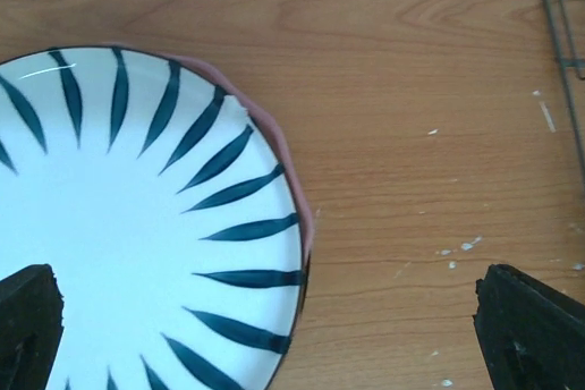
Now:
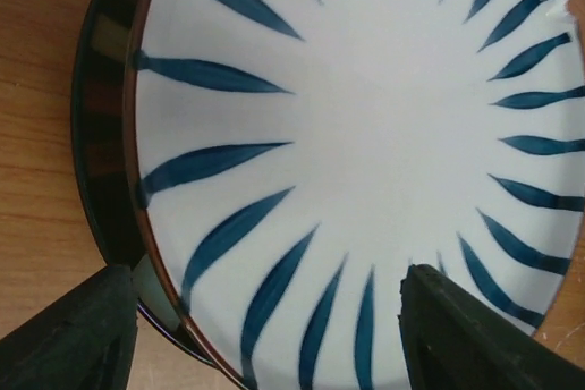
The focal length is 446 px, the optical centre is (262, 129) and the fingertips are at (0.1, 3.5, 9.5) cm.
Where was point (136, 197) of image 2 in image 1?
out of view
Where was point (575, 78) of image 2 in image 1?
[272, 160]
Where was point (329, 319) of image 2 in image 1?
out of view
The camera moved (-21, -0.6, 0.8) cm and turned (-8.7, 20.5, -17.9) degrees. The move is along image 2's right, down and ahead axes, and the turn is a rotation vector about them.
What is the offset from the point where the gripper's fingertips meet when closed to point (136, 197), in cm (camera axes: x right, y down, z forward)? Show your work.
Match in image 1: out of view, so can't triangulate
Depth by eye ≈ 10.4 cm
Right of the camera = (x - centre x) * depth / focal length = (136 - 262) * 10.4 / 446 = -2.9 cm
Down from the camera = (y - centre y) * depth / focal length = (197 - 129) * 10.4 / 446 = 1.6 cm
From the fingertips = (right, down, depth) - fingertips = (-2.9, 1.6, 10.4) - (0.1, 3.5, 9.5) = (-3.0, -1.9, 0.9) cm
Would closing now pinch that exact spot? no
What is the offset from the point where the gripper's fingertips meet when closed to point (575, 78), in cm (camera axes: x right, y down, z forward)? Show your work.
Match in image 1: (272, 160)
Lens distortion: small
Corrected for the turn = (272, 160) rotated by (8.7, -20.5, 17.9) degrees = (109, 68)
Parallax in x = 109 - 575 = -466 px
Pixels from centre = 109 - 262 = -153 px
Depth = (focal length * move right - pixels from centre * move ahead) / parallax = (446 * (-21) - (-153) * 0.8) / (-466) = (-9366 - (-122.4)) / (-466) = -9243.6 / (-466) = 19.8 cm
Right of the camera ≈ 14.1 cm
Down from the camera ≈ -2.3 cm
From the fingertips = (right, down, depth) - fingertips = (14.1, -2.3, 19.8) - (0.1, 3.5, 9.5) = (14.0, -5.8, 10.3) cm
Would closing now pinch that exact spot? no
